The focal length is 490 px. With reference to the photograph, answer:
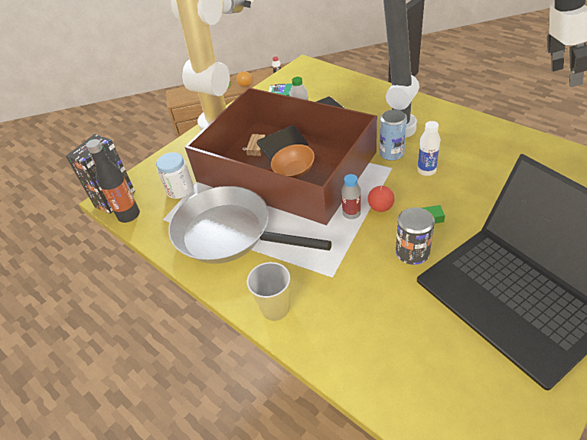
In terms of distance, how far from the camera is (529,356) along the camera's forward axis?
874 mm

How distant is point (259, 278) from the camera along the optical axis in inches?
38.76

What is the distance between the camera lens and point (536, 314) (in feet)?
3.044

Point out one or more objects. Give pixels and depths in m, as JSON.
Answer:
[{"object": "bottle", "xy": [351, 197], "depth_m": 1.116}, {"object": "phone", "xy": [280, 141], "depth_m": 1.285}]

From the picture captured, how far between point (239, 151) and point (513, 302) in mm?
815

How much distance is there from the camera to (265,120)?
146.0 centimetres

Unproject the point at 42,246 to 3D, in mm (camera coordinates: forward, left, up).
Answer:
(2536, 1312, -135)

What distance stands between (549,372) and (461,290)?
211 millimetres

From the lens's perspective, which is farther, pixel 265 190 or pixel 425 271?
pixel 265 190

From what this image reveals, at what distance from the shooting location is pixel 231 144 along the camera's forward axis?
1.410 meters

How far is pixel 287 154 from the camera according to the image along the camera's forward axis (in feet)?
4.121

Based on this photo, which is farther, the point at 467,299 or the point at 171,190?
the point at 171,190

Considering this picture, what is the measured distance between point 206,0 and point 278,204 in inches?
21.50

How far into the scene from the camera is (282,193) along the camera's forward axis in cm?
116.5

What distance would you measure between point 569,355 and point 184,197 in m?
0.936

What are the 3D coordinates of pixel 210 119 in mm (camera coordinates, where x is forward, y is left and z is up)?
(1442, 248, 298)

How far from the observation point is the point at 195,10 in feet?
4.004
